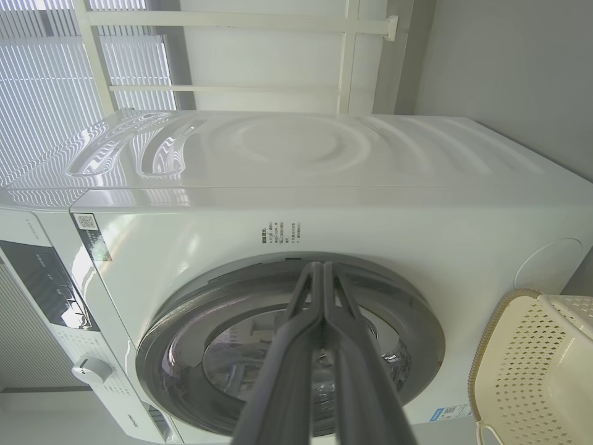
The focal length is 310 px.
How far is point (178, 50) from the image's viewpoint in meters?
0.98

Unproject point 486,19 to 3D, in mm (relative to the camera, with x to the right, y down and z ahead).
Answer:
(426, -458, 637)

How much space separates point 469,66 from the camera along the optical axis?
0.70 metres

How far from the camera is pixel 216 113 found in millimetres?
619

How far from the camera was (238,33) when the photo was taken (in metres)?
0.96

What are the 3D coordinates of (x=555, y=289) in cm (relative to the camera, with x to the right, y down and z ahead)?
(39.5, 10.3, 43.0)

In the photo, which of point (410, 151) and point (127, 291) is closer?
point (127, 291)

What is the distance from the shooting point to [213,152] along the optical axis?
1.473 feet

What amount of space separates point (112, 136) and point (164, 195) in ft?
0.81

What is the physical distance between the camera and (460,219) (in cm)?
35.1

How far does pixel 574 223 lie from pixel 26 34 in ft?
4.94

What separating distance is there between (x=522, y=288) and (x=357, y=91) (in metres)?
0.87

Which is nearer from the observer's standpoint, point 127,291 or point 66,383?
point 127,291

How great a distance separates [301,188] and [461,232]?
205 millimetres

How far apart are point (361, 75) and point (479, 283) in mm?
868

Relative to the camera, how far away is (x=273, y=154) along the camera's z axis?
1.491ft

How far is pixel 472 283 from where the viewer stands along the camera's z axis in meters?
0.41

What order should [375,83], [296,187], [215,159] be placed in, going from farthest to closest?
[375,83] > [215,159] > [296,187]

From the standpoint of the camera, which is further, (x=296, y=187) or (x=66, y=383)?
(x=66, y=383)

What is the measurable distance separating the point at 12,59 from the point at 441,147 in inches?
53.72

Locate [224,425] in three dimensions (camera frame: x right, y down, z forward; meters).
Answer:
(-0.129, 0.363, 0.535)

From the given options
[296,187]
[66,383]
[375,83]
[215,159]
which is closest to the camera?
[296,187]

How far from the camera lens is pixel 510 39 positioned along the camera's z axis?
0.57 m
